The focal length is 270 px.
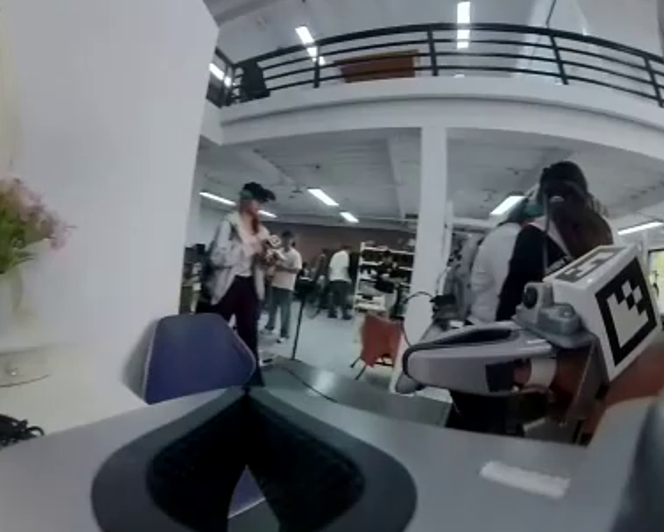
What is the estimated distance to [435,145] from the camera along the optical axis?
7.065 ft

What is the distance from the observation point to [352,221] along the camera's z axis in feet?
18.299

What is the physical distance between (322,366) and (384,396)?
0.804m

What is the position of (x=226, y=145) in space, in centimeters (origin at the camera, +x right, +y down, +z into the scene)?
(-117.4, -145.3, 285.3)

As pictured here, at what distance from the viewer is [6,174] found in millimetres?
257

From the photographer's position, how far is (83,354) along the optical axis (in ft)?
1.623

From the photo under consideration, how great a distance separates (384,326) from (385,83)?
7.628 ft

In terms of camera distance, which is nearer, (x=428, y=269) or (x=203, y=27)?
(x=203, y=27)

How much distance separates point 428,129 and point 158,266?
2.273 metres

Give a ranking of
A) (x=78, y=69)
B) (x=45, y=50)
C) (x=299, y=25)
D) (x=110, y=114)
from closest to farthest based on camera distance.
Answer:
1. (x=45, y=50)
2. (x=78, y=69)
3. (x=110, y=114)
4. (x=299, y=25)

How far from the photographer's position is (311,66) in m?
2.759

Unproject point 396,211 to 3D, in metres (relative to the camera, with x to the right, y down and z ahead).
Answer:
(1.265, -1.044, 5.355)

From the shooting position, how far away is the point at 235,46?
12.147 ft

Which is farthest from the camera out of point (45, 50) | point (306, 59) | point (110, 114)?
point (306, 59)

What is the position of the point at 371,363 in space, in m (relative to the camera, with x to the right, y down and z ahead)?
(0.457, 1.037, 2.918)

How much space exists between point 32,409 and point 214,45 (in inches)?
52.49

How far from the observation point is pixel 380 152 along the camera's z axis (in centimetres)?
299.4

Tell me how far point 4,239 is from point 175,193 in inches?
23.15

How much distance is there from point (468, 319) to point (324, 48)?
320.7cm

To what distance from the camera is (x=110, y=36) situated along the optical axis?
41.2 centimetres

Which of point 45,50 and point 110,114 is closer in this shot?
point 45,50

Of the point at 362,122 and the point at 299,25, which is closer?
the point at 362,122

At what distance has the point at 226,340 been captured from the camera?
0.910 metres
